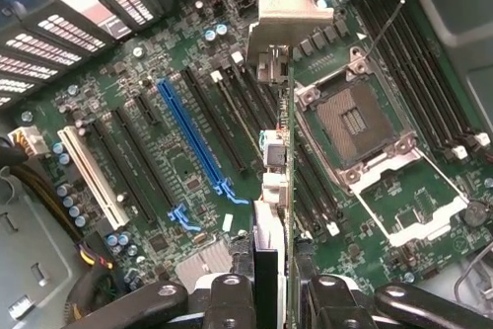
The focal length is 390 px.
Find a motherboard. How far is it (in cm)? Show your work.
Position in the image: (155, 129)
Opposite edges: (105, 240), (442, 49)
Apparent size = √((442 − 105)² + (240 − 49)²) = 387 px
True size ≈ 30.6 cm
Distance from the camera = focal length × true size / apparent size = 390 × 30.6 / 387 = 30.8 cm
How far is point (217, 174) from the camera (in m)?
0.299
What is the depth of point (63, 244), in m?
0.289
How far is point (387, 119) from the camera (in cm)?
30.8
